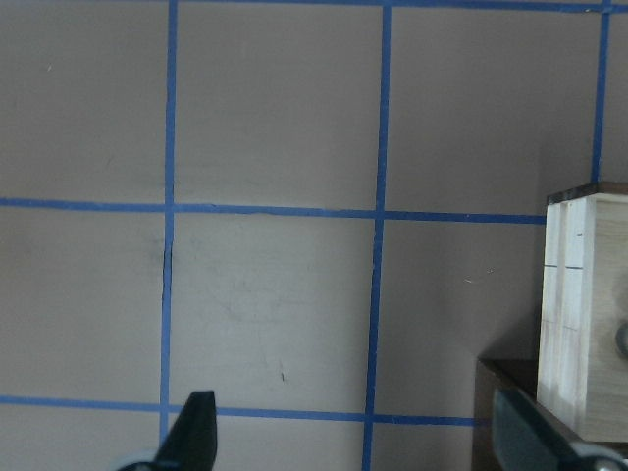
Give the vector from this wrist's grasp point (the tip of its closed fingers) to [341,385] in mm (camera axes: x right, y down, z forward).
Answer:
(16, 117, 369)

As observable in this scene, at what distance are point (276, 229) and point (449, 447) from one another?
327 millimetres

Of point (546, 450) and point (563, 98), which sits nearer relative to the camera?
point (546, 450)

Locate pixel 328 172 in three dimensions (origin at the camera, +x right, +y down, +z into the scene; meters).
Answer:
(0.011, -0.072, 0.519)

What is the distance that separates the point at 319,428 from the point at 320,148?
1.069ft

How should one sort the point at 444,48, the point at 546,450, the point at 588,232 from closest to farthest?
the point at 546,450
the point at 588,232
the point at 444,48

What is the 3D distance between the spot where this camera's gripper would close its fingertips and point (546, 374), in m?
0.307

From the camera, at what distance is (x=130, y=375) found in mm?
532

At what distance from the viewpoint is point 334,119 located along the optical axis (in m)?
0.517

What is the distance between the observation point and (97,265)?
52.7cm

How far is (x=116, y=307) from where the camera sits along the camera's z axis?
0.529m

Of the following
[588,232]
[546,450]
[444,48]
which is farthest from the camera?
[444,48]

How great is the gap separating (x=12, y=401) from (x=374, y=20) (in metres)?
0.613

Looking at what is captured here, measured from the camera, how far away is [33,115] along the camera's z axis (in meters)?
0.521

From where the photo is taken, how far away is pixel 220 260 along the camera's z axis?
0.526 m

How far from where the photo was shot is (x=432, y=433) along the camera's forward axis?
531 millimetres

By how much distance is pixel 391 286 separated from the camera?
1.719 ft

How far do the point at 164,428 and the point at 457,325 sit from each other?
36.5cm

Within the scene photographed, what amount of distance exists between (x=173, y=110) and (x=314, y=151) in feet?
0.552

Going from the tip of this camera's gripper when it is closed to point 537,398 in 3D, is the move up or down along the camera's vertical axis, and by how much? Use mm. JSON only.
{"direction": "down", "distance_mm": 89}

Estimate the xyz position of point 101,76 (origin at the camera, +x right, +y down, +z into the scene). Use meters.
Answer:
(-0.248, -0.182, 0.519)

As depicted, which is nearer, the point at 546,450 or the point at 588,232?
the point at 546,450

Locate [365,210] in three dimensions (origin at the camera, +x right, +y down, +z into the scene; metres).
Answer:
(0.054, -0.028, 0.520)

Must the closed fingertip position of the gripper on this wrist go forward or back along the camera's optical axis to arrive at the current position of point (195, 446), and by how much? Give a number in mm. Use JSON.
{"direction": "back", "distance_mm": 39}

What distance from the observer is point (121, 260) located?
1.728ft

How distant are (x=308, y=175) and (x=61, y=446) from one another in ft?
1.430
